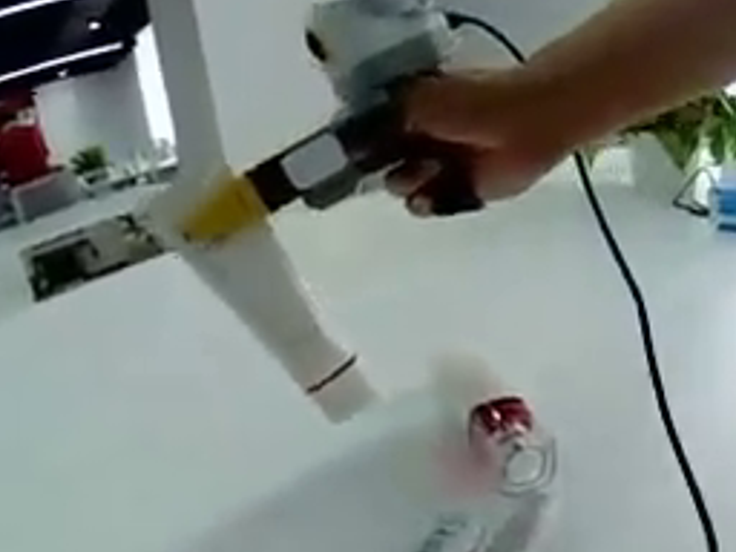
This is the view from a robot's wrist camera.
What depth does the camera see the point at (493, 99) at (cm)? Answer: 32.6
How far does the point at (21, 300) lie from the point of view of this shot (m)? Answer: 2.138
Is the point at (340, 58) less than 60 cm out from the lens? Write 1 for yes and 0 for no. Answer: 1
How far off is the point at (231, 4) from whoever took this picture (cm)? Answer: 260.6
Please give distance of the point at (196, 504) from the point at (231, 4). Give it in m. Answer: 2.732
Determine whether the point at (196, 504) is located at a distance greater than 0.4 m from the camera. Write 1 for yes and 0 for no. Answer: 0
